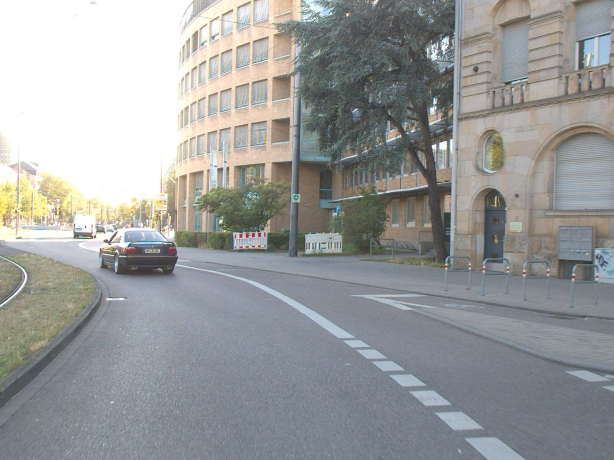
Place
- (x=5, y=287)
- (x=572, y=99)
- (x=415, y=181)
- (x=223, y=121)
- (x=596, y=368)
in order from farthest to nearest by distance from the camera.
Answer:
(x=223, y=121), (x=415, y=181), (x=572, y=99), (x=5, y=287), (x=596, y=368)

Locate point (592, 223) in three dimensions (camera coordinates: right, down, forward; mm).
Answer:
(8782, -204, 20601)

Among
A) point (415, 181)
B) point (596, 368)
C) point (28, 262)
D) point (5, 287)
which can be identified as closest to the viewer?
point (596, 368)

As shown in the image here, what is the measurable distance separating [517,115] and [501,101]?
890mm

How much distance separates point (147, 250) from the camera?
67.1ft

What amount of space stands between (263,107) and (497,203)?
35.6 meters

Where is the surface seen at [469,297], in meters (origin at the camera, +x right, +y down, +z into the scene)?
(3.69, 1.46, 15.24)

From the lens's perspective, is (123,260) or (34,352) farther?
(123,260)

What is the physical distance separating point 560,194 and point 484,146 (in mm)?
3534

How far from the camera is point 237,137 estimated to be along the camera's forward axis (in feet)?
202

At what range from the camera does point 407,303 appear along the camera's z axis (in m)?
13.1

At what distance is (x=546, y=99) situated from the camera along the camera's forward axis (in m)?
21.7

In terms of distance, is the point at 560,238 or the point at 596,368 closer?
the point at 596,368

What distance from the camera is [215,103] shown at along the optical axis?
65261 millimetres

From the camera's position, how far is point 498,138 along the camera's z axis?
25.7 metres

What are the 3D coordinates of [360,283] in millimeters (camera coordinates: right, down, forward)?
(1473, 1417, 18460)

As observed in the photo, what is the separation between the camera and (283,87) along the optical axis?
58.5 meters

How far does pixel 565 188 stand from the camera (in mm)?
21251

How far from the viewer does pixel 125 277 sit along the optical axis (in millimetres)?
19604

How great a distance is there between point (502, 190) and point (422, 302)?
10933 mm

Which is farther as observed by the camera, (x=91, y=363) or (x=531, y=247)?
(x=531, y=247)

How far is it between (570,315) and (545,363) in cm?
606

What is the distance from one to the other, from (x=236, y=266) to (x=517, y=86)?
38.4ft
